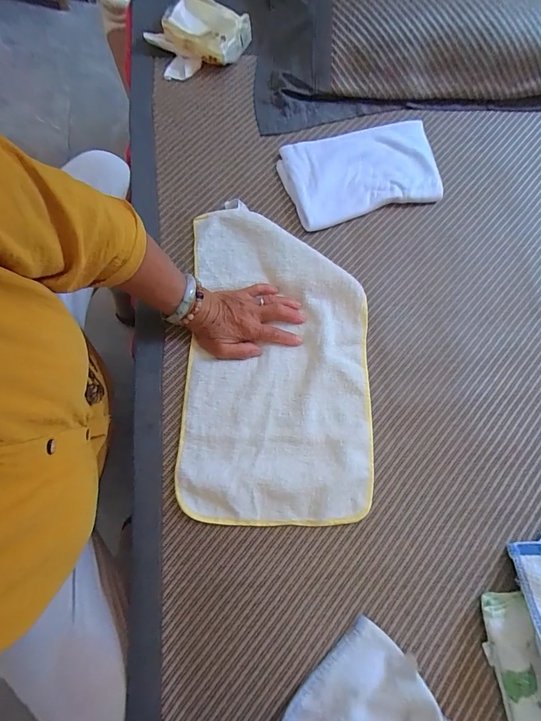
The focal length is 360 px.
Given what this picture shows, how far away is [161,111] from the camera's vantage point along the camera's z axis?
630mm

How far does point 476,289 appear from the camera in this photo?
1.855ft

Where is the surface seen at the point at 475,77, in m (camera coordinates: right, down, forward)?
(0.355, -0.491, 0.628)

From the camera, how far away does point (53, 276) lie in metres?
0.328

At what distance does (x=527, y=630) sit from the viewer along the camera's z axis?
41.4 cm

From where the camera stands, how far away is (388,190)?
579mm

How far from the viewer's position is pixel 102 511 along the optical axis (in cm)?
81.5

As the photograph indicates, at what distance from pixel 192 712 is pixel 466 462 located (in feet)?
1.459

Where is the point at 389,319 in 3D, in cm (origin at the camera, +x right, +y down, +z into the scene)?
(18.0, -6.2, 54.6)

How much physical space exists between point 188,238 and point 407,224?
1.145 ft

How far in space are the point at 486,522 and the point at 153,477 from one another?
1.456 feet

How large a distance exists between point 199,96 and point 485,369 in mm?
658

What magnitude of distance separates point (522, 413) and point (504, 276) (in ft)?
0.713

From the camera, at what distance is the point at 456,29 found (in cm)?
59.2

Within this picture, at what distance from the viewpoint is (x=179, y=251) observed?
1.834 feet

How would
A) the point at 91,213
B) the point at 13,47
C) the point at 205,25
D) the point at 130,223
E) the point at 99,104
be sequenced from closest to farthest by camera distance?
the point at 91,213 < the point at 130,223 < the point at 205,25 < the point at 99,104 < the point at 13,47

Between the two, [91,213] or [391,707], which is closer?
[91,213]

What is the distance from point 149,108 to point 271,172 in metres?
0.251

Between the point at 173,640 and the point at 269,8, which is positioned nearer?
the point at 173,640

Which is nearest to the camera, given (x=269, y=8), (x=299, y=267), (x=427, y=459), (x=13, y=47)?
(x=427, y=459)

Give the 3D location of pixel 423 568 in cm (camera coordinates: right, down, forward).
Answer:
(19.2, 26.2, 45.4)

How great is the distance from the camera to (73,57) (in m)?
1.243

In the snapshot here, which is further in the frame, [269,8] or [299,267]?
[269,8]
